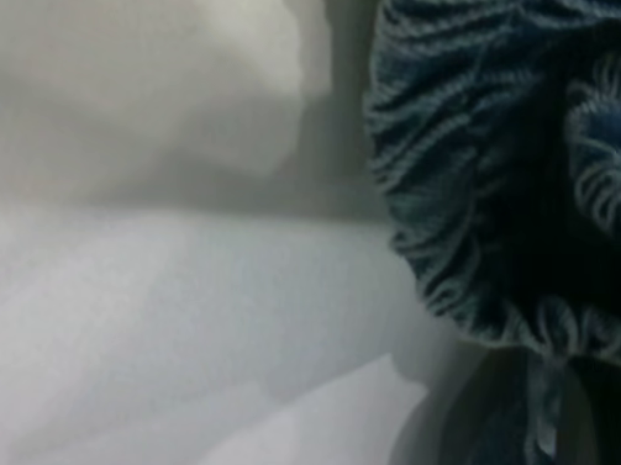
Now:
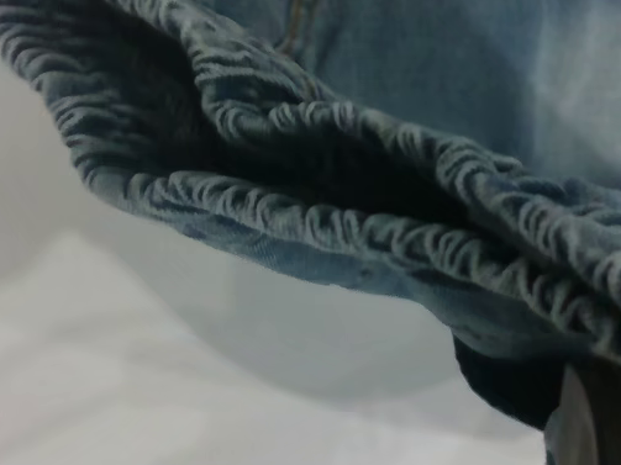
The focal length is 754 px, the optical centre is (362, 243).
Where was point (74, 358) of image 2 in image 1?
out of view
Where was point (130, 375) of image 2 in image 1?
out of view
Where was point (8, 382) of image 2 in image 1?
out of view
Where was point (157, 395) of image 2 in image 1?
out of view
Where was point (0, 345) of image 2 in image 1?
out of view
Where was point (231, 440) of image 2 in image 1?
out of view
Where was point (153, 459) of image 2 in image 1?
out of view
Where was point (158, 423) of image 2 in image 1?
out of view
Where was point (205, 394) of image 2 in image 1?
out of view
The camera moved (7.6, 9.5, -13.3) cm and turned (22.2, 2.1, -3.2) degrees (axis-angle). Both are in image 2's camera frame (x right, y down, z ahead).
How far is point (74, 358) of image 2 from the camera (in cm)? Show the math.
Match in image 1: out of view, so can't triangulate
Estimated depth ≈ 25.4 cm
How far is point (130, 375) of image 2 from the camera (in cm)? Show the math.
Match in image 1: out of view, so can't triangulate
Estimated depth ≈ 26.8 cm
